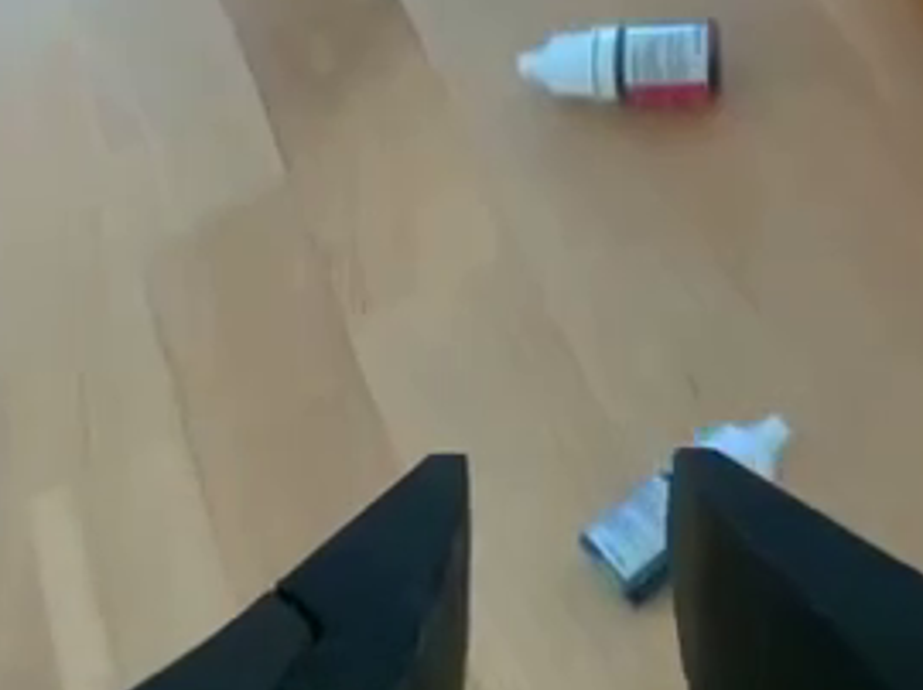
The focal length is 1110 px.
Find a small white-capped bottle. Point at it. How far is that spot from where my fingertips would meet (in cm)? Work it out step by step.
Where the fingertips would meet: pixel (540, 509), depth: about 11.0 cm
Small white-capped bottle: pixel (627, 63), depth: about 26.5 cm
Forward = object depth - fingertip depth = 26.5 - 11.0 = 15.5 cm
Right of the fingertips: about 3.5 cm
Down from the fingertips: about -7.9 cm
Distance = sqrt(forward^2 + right^2 + down^2) = sqrt(15.5^2 + 3.5^2 + (-7.9)^2) = 17.7 cm
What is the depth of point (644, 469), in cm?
24.3
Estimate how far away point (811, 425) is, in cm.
23.8
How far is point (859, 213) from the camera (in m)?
0.253
